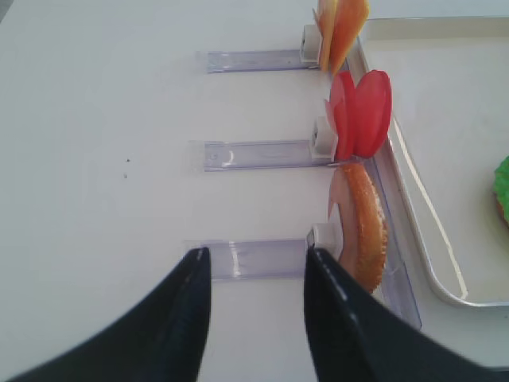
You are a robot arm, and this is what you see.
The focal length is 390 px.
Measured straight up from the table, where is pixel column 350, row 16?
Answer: It's 7.8 centimeters up.
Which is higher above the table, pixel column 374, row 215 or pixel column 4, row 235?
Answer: It's pixel column 374, row 215.
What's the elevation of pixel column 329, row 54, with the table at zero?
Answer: Its height is 3.0 centimeters.
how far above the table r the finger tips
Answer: The tips are 19.6 centimeters up.
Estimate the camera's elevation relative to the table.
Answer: The camera is at 31.1 centimeters.
